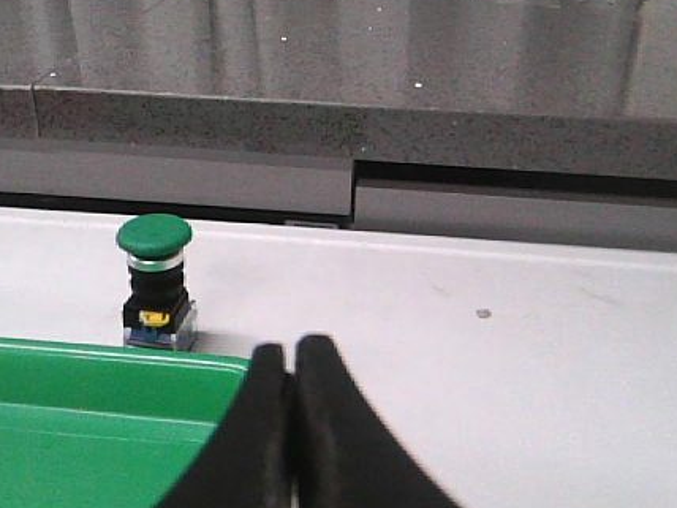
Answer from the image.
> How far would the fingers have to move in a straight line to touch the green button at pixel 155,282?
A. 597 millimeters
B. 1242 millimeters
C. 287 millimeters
C
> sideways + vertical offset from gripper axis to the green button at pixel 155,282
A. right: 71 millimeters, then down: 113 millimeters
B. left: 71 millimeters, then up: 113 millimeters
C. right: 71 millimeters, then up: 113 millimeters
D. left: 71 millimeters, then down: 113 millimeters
D
